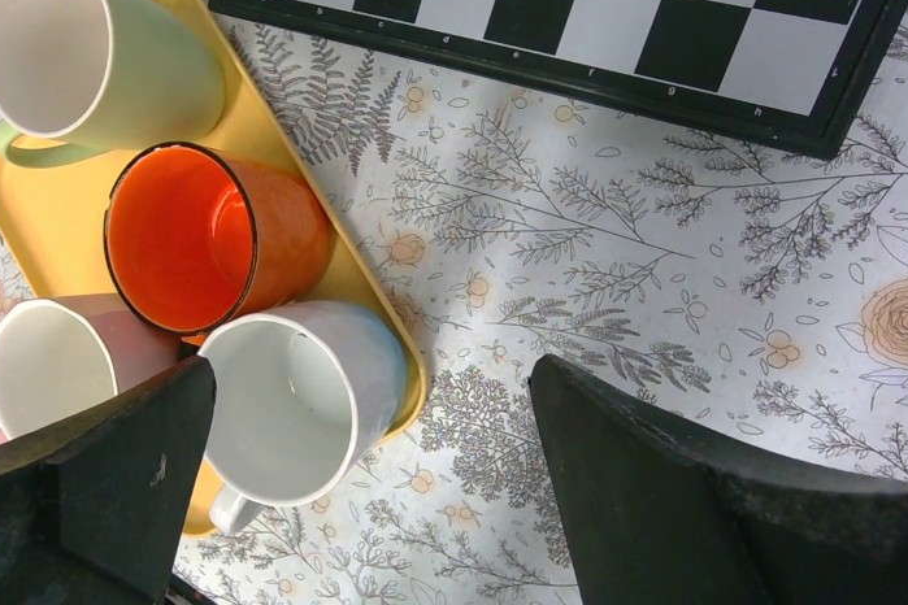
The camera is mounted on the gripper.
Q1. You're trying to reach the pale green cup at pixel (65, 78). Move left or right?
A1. left

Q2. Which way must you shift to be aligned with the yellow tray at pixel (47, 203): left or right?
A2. left

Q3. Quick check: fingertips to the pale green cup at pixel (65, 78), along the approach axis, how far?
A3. 18.6 centimeters

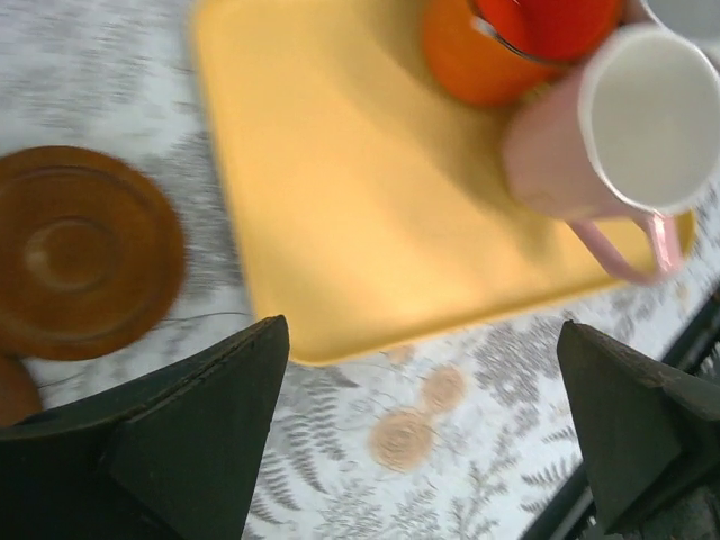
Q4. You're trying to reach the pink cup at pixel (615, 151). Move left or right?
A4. right

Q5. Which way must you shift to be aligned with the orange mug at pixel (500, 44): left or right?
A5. right

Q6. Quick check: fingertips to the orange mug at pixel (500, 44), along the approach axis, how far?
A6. 14.6 centimeters

